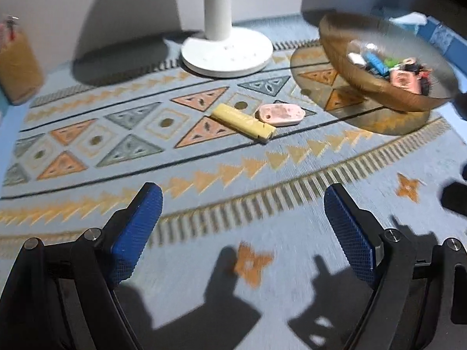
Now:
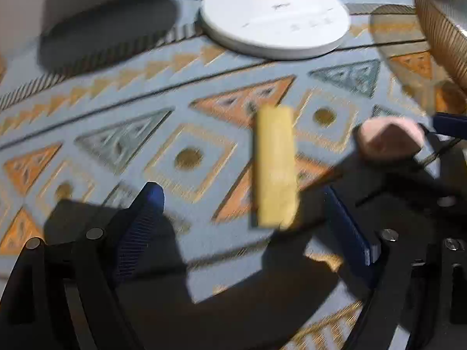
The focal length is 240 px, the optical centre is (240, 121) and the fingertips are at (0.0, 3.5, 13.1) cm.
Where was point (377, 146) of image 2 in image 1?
[266, 116]
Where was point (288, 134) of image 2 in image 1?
[219, 112]
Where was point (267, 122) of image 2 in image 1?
[208, 107]
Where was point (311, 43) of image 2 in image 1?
[241, 68]
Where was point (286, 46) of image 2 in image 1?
[226, 70]
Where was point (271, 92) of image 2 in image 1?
[213, 94]
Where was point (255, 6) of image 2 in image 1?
[211, 48]
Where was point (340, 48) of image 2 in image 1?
[263, 70]
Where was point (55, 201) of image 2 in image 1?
[89, 145]
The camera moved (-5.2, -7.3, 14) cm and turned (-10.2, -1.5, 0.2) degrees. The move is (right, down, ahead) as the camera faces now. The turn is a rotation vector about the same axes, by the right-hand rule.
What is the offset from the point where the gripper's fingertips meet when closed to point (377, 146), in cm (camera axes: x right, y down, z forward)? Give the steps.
Same point in image 1: (266, 116)
Lens distortion: too large to triangulate
Estimated depth ~ 14.0 cm
Right of the camera ~ 9.0 cm
Down from the camera ~ 1.6 cm
From the fingertips = (right, down, depth) - fingertips = (9.0, 1.6, 14.0) - (0.0, 3.5, 13.1) = (9.0, -1.9, 0.9) cm
If I closed now, would that point be between the fingertips? no
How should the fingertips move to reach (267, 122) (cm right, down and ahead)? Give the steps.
Same point in image 1: (208, 107)
Lens distortion: small
Corrected for the turn = (208, 107) rotated by (10.2, 1.5, -0.2) degrees = (213, 63)
Parallax in y = 63 - 122 = -59 px
Pixels from centre = 63 - 121 = -58 px
Depth = (focal length * move down - pixels from centre * move ahead) / parallax = (240 * (-7.3) - (-58) * 14) / (-59) = (-1752 - (-812)) / (-59) = -940 / (-59) = 15.9 cm
Right of the camera = (x - centre x) * depth / focal length = (267 - 240) * 15.9 / 240 = 1.8 cm
Down from the camera = (y - centre y) * depth / focal length = (122 - 121) * 15.9 / 240 = 0.1 cm
From the fingertips = (right, down, depth) - fingertips = (1.8, 0.1, 15.9) - (0.0, 3.5, 13.1) = (1.8, -3.4, 2.8) cm
If I closed now, would that point be between the fingertips? no
